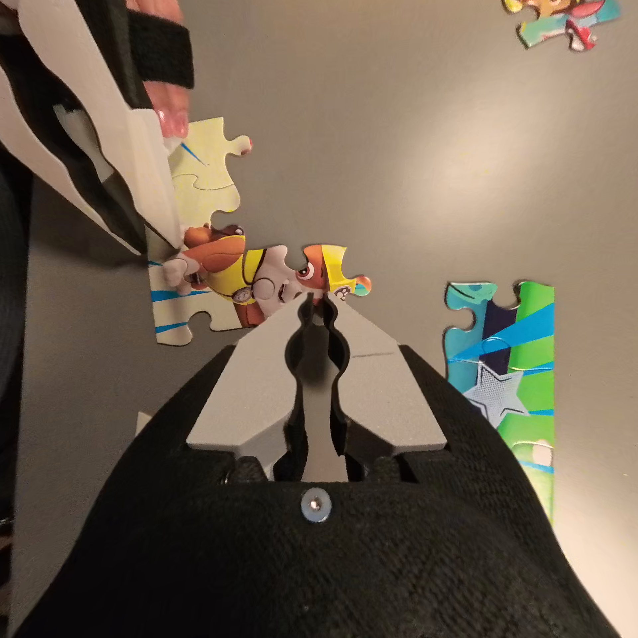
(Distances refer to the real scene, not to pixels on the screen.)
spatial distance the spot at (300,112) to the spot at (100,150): 0.112 m
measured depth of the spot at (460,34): 0.165 m
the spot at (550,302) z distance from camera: 0.152 m
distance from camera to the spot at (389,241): 0.158 m
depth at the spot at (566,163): 0.157 m
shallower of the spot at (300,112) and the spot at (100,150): The spot at (100,150)
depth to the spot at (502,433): 0.148 m
